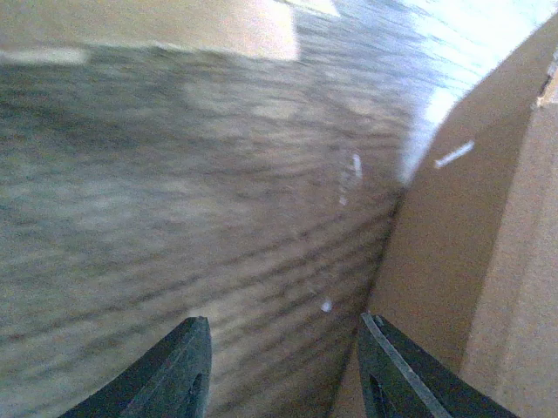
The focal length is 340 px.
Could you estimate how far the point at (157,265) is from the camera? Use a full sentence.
The z-distance from the camera to the point at (157,265) is 3.8 inches.
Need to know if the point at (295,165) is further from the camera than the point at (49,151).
Yes
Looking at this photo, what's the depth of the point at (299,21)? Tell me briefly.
The camera depth at the point at (299,21) is 4.7 inches.
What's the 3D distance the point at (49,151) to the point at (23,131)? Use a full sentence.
Taking depth into account, the point at (49,151) and the point at (23,131) are 0.2 inches apart.
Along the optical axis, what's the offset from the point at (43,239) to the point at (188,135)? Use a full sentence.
The distance from the camera to the point at (188,135) minus the distance to the point at (43,239) comes out to 0.8 inches.
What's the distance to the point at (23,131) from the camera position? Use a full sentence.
From the lens, the point at (23,131) is about 2.8 inches away.
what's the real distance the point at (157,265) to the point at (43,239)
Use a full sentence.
Between the point at (157,265) and the point at (43,239), the distance is 1.1 inches.
